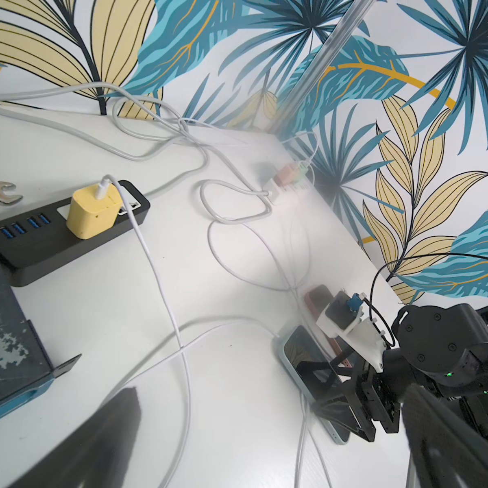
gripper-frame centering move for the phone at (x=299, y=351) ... Right: 0.04 metres, down: 0.23 metres
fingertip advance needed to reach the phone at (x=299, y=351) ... 0.23 metres
